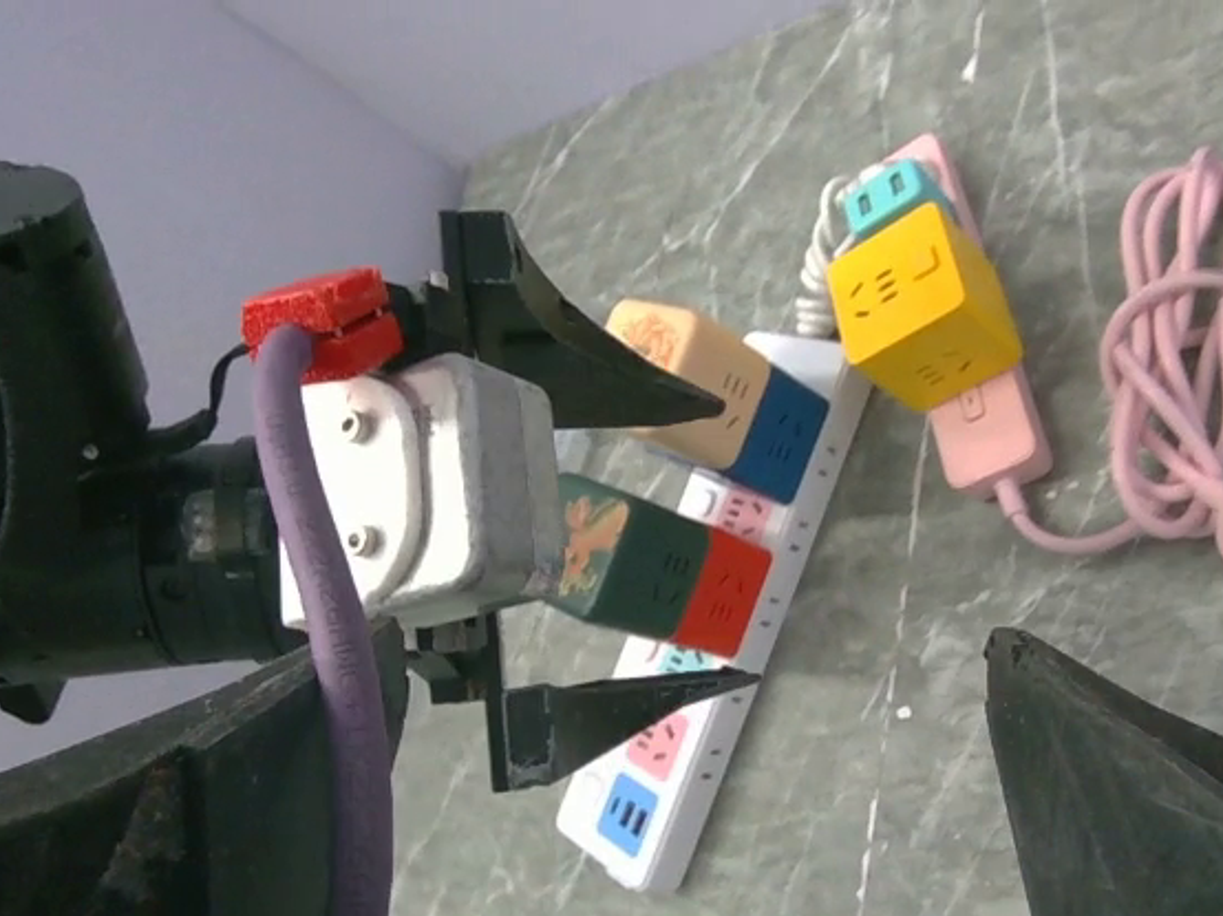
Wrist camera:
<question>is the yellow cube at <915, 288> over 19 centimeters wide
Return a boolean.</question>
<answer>False</answer>
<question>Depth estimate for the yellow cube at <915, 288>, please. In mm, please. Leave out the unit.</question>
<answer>408</answer>
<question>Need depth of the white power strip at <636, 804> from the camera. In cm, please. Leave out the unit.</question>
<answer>49.9</answer>
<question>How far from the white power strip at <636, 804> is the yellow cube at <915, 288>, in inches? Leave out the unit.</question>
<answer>11.5</answer>
